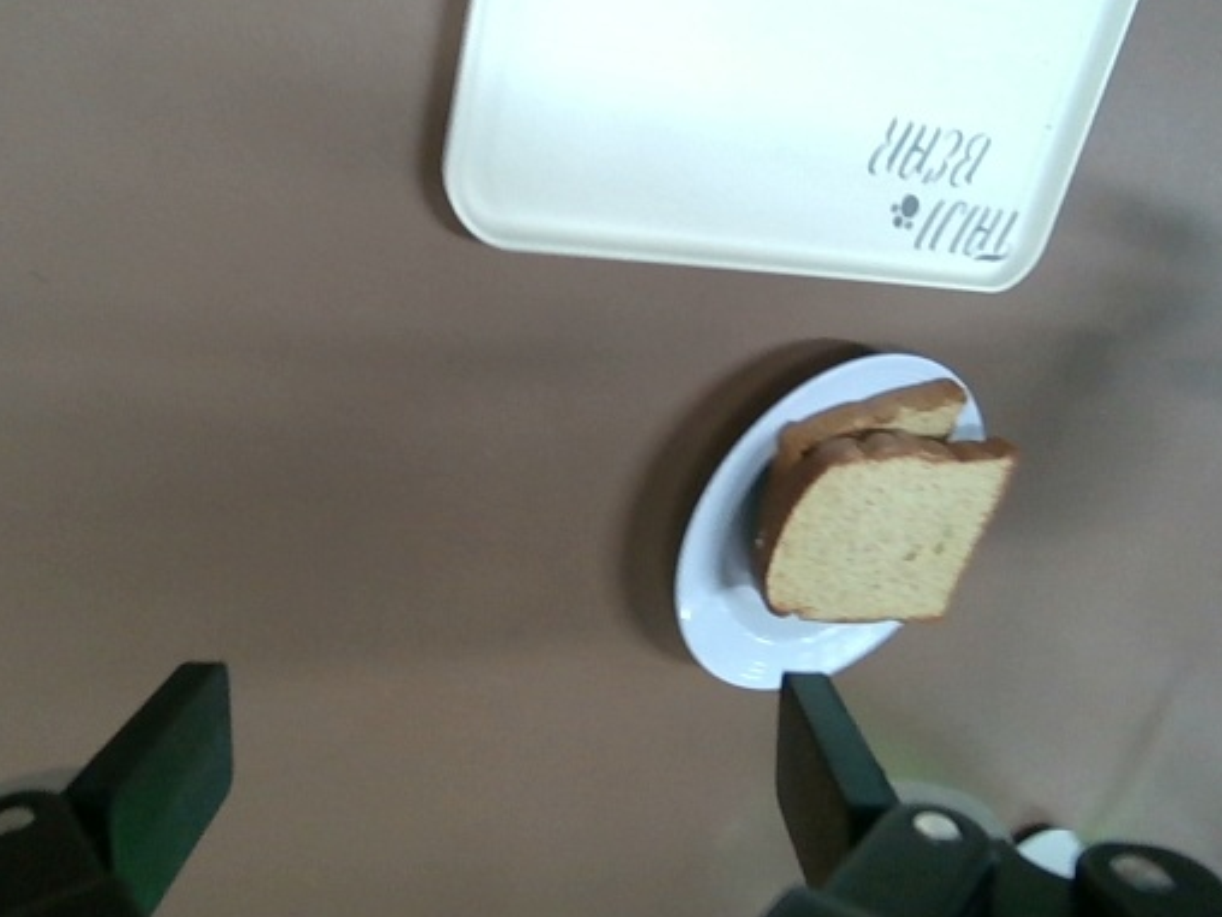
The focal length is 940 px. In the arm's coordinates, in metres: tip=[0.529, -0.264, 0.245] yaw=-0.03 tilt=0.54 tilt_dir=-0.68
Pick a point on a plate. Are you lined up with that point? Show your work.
Plate: pixel (802, 27)
Going straight down, the gripper lands at: (265, 304)
Offset right in the picture ≈ 0.253 m
Offset up in the picture ≈ 0.095 m
Picture right, in the arm's axes = (cos(yaw), sin(yaw)) = (cos(-0.03), sin(-0.03)) = (1.000, -0.030)
Picture up, in the arm's axes = (-sin(yaw), cos(yaw)) = (0.030, 1.000)
Move = offset right * picture right + offset up * picture up = 0.253 * (1.000, -0.030) + 0.095 * (0.030, 1.000) = (0.256, 0.087) m
Target = tip + move = (0.529, -0.264) + (0.256, 0.087) = (0.785, -0.177) m
Distance to move = sqrt(0.256^2 + 0.087^2) = 0.270 m
Lined up (within 0.02 m)? 0.270 >= 0.02, so no
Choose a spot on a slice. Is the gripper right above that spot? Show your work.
Slice: pixel (876, 521)
Going straight down, the gripper lands at: (265, 304)
Offset right in the picture ≈ 0.277 m
Offset up in the picture ≈ -0.145 m
Picture right, in the arm's axes = (cos(yaw), sin(yaw)) = (cos(-0.03), sin(-0.03)) = (1.000, -0.030)
Picture up, in the arm's axes = (-sin(yaw), cos(yaw)) = (0.030, 1.000)
Move = offset right * picture right + offset up * picture up = 0.277 * (1.000, -0.030) + (-0.145) * (0.030, 1.000) = (0.273, -0.153) m
Target = tip + move = (0.529, -0.264) + (0.273, -0.153) = (0.802, -0.417) m
Distance to move = sqrt(0.273^2 + (-0.153)^2) = 0.313 m
Lined up (within 0.02 m)? 0.313 >= 0.02, so no
